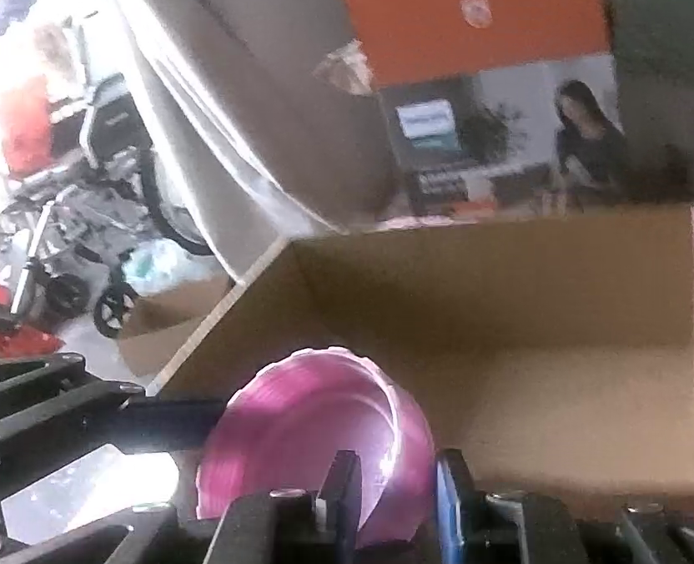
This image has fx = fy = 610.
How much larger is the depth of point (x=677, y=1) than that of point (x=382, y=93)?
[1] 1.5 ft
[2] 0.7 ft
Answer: 2
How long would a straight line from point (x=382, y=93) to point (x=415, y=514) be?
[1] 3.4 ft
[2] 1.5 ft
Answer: 1
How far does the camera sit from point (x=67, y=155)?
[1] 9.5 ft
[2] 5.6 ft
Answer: 2
